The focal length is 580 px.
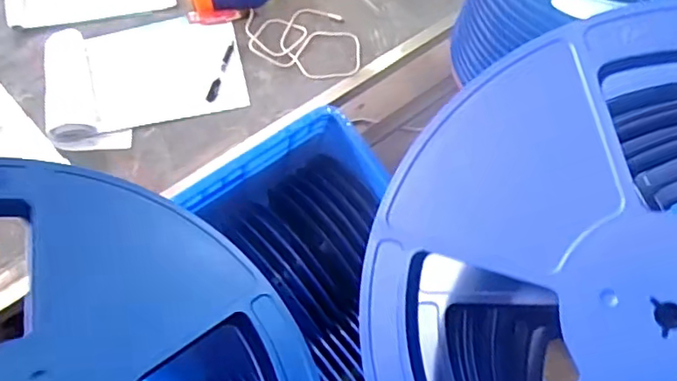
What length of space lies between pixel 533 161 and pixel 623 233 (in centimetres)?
5.9

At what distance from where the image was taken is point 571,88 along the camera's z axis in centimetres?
31.7

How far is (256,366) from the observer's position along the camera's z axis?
1.258ft

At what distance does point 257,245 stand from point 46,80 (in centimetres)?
45.9

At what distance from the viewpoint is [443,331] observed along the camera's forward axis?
0.385 metres

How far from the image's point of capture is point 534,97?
32.3 centimetres

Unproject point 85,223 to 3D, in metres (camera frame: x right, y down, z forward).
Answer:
(-0.156, 0.020, 0.356)

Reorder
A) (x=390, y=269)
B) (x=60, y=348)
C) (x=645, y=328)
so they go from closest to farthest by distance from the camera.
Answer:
(x=645, y=328) < (x=60, y=348) < (x=390, y=269)

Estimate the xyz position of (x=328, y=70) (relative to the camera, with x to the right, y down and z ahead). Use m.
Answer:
(-0.018, -0.218, 1.050)

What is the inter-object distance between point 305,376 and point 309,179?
2.238ft

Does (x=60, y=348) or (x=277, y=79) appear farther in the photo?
(x=277, y=79)

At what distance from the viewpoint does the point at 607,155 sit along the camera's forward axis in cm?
30.3

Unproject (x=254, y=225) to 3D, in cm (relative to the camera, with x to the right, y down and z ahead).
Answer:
(-14.0, 5.8, 96.9)

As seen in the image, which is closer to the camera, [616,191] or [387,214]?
[616,191]

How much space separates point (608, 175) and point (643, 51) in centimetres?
7.1

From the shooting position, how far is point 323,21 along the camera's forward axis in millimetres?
1092

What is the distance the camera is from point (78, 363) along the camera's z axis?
310 millimetres

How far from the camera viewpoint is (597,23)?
321 millimetres

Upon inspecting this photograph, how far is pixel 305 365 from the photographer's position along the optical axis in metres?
0.375

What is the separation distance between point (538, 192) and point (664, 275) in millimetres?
72

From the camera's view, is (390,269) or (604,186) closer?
(604,186)

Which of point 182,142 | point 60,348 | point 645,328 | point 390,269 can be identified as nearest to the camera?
point 645,328

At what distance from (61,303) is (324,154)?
0.740 m
